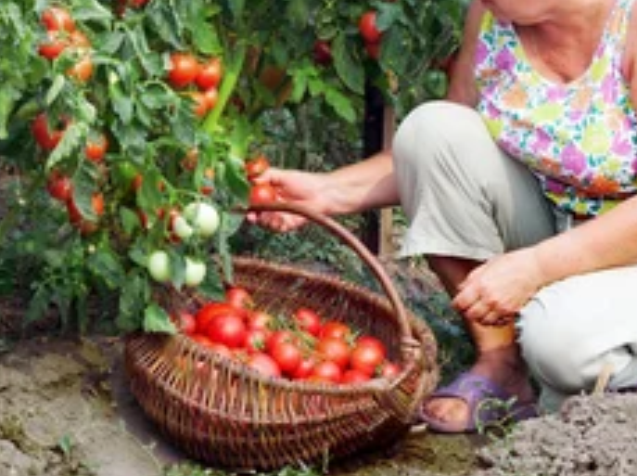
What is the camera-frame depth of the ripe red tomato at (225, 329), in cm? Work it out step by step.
Edge pixels: (201, 329), (249, 329)
Physical size parallel to the image plane: about 8.4 cm
Size in pixels = 249 - 201 = 48 px
Focal length: about 2110 px
Depth = focal length * physical size / size in pixels = 2110 * 8.4 / 48 = 369.2 cm
